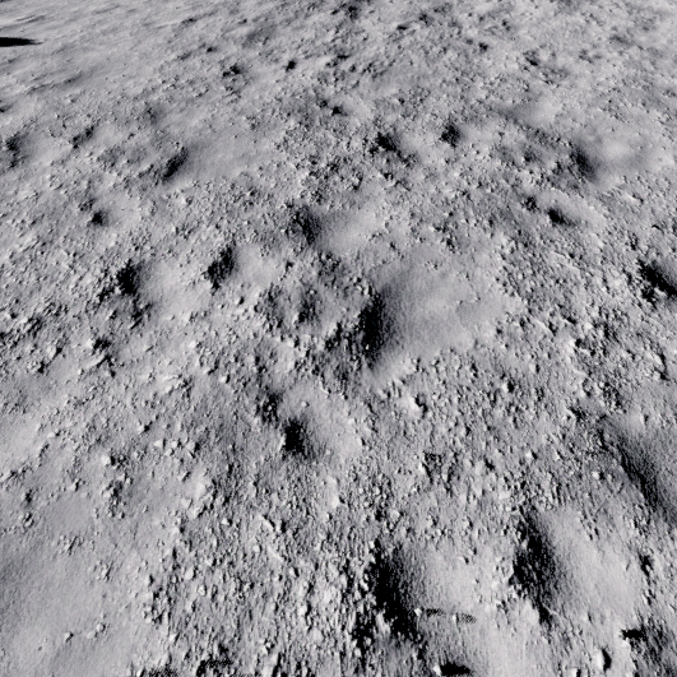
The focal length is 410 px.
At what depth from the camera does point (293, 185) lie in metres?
5.66

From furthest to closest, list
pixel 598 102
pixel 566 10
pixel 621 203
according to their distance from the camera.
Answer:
1. pixel 566 10
2. pixel 598 102
3. pixel 621 203

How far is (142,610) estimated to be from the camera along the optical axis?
292cm

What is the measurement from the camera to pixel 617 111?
6270mm

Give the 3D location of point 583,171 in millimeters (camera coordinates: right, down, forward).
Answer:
(3375, -2299, 5401)

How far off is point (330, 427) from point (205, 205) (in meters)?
3.57

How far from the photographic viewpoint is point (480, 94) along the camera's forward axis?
23.0ft

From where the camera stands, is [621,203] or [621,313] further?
[621,203]

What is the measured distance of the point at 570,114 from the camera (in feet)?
20.8

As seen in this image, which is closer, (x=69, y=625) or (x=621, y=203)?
(x=69, y=625)

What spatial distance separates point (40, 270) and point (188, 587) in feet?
13.1

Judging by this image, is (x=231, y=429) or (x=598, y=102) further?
(x=598, y=102)

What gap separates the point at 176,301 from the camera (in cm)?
449

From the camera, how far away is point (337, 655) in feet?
8.78

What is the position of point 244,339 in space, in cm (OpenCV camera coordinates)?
(-93, 1, 413)

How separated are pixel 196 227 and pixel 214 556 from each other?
3.77m

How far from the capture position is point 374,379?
378 cm

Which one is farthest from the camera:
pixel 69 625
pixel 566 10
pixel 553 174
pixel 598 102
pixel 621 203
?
pixel 566 10

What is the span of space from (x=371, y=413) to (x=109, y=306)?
3.07 metres

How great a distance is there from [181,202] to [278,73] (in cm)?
429

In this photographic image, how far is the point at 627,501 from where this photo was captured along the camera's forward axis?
303cm

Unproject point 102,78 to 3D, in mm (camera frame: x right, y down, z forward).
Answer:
(-4540, -5043, 8083)

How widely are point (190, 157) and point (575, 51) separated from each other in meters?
7.73
